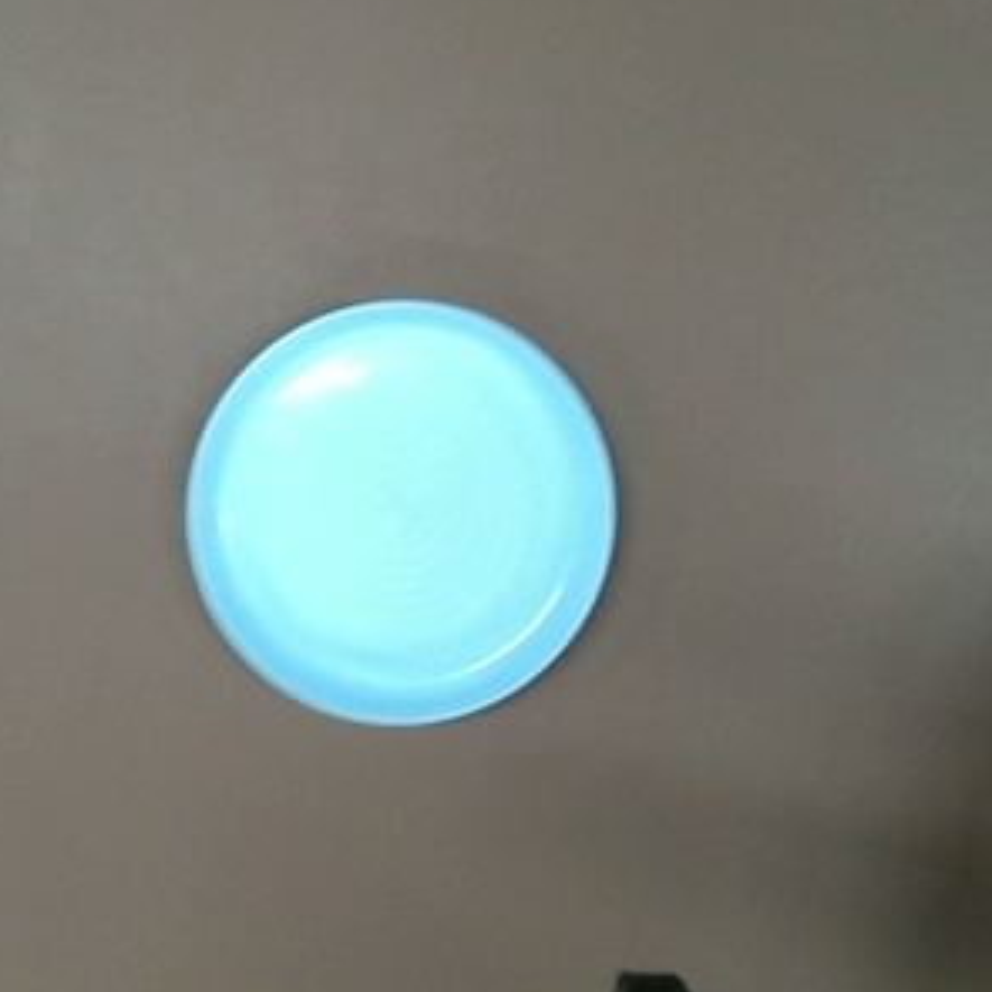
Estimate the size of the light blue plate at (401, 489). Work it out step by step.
True span ≈ 18.6 cm
Edges: (189, 514), (613, 514)
Apparent span = 613 − 189 = 424 px
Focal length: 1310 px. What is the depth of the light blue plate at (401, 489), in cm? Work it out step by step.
Depth = focal length × true span ÷ apparent span = 1310 × 18.6 ÷ 424 = 57.5 cm
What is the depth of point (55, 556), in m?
0.612
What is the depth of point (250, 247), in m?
0.588
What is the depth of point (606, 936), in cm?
59.5
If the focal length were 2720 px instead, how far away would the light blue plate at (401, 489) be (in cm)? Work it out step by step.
Depth = focal length × true span ÷ apparent span = 2720 × 18.6 ÷ 424 = 119.3 cm
